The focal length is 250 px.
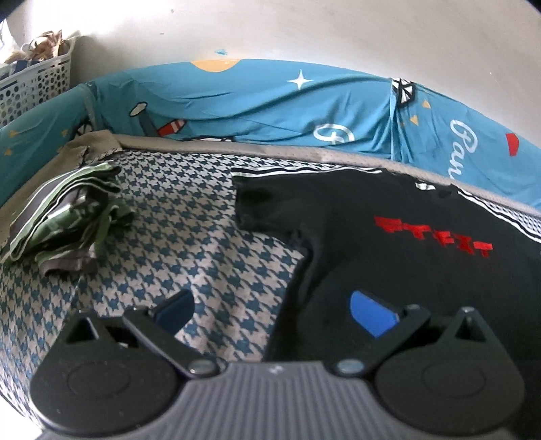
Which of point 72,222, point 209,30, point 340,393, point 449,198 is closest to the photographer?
point 340,393

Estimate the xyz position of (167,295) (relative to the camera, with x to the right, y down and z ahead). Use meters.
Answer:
(-0.113, 0.065, 0.238)

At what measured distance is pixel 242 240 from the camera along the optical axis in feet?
0.984

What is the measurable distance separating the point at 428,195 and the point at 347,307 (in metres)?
0.272

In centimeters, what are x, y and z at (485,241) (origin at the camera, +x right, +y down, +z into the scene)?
(34.3, 1.3, 30.7)

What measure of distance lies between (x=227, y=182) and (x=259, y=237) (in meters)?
0.125

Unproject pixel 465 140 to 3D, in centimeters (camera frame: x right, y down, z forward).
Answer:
(40.3, -19.7, 39.9)

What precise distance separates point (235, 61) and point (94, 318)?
1.685ft

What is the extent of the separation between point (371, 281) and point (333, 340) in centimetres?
8.2

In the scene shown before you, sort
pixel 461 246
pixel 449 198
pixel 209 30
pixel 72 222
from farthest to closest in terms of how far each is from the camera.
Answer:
pixel 209 30, pixel 449 198, pixel 461 246, pixel 72 222

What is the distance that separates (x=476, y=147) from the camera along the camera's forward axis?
0.398 meters

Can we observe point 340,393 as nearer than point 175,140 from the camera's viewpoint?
Yes

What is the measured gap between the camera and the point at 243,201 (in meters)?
0.333

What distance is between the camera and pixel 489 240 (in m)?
0.308

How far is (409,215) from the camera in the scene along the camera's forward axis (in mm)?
336

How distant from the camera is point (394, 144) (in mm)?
428

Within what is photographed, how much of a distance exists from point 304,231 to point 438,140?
0.367 meters

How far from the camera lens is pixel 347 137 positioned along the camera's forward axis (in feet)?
1.445

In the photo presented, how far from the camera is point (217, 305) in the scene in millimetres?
230

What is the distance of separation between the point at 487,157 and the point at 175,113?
696mm

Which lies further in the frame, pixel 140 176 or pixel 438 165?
pixel 438 165

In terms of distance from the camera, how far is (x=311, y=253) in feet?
0.924
